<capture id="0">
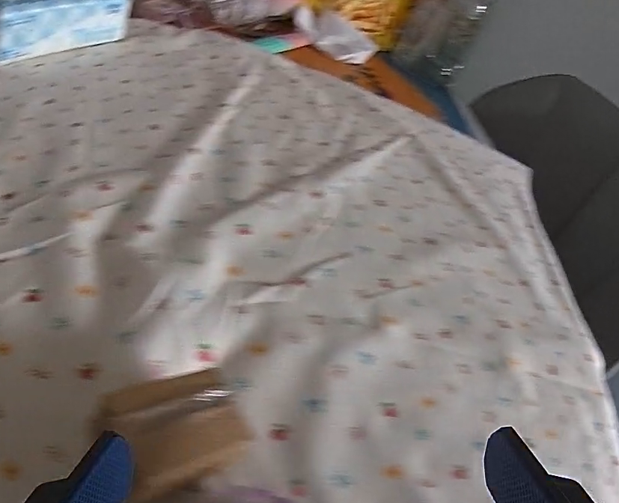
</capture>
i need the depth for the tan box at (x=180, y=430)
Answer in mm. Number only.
132
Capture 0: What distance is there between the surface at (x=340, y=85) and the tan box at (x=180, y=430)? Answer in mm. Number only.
441
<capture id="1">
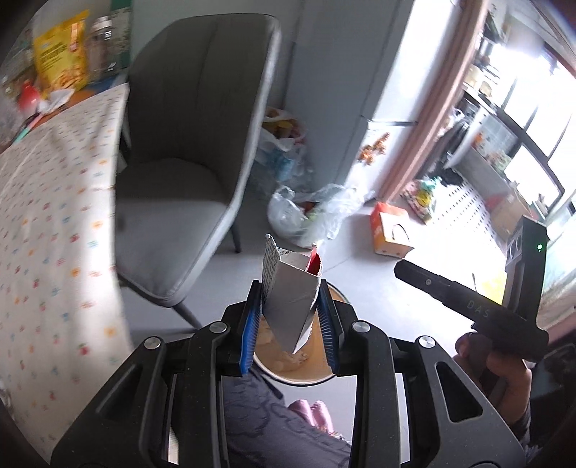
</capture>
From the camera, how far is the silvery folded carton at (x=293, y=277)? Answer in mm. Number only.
101
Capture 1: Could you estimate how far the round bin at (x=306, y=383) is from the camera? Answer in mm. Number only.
347
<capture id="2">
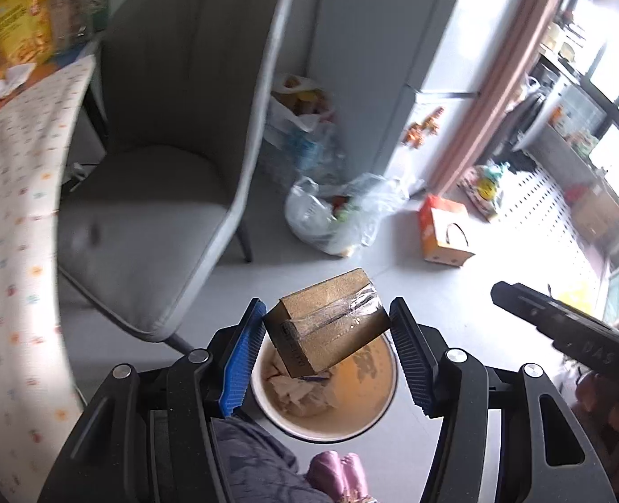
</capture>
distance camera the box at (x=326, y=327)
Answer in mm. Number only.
97
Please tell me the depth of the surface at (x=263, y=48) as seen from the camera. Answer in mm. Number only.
311
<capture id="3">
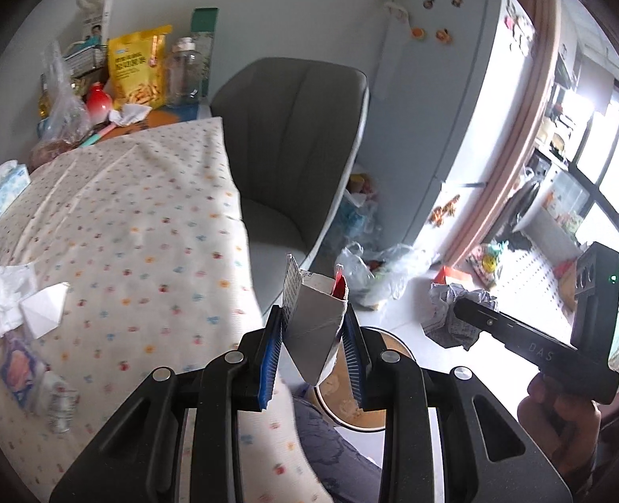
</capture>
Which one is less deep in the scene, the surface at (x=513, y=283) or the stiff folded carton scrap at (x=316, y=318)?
stiff folded carton scrap at (x=316, y=318)
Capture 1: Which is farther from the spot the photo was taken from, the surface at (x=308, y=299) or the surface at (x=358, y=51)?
surface at (x=358, y=51)
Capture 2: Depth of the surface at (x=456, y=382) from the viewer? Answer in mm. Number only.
62
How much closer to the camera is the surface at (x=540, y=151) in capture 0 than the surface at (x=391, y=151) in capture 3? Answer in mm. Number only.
274
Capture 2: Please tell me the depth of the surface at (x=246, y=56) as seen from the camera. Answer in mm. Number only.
342
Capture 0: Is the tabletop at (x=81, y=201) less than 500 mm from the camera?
Yes.
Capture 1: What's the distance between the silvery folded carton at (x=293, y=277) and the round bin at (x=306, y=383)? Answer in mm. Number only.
367
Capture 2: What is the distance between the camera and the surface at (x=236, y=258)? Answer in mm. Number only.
938
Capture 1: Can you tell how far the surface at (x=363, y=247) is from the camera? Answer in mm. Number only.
1096
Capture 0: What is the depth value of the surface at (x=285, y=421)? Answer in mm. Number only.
180
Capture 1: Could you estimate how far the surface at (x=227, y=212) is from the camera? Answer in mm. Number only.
535
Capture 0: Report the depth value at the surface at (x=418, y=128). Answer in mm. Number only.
491
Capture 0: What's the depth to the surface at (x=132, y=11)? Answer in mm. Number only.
458
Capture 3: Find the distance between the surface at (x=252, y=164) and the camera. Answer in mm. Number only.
698
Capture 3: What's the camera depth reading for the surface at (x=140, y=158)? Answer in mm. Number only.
317
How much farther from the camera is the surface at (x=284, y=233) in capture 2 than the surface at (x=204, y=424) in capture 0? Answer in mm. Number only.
882
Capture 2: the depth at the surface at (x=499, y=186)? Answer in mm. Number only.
1166
